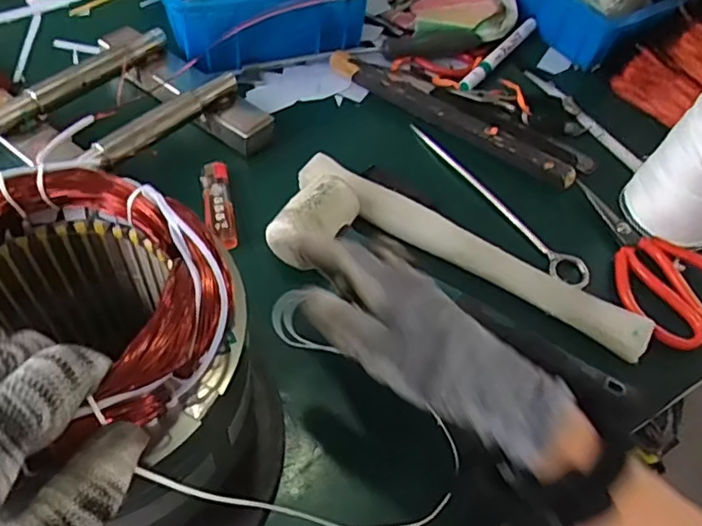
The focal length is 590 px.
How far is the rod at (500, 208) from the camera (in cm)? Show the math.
Opposite edges: (412, 131), (589, 274)
Actual size ≈ 19.7 cm
Size in pixels = sqrt((589 - 412)^2 + (274 - 131)^2) = 228 px
Depth = focal length * actual size / size in pixels = 590 * 19.7 / 228 = 51.0 cm
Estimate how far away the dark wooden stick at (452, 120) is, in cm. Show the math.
Opposite edges: (330, 56), (576, 179)
Actual size ≈ 26.0 cm
Size in pixels = sqrt((576 - 330)^2 + (179 - 56)^2) = 275 px
Depth = focal length * actual size / size in pixels = 590 * 26.0 / 275 = 55.8 cm
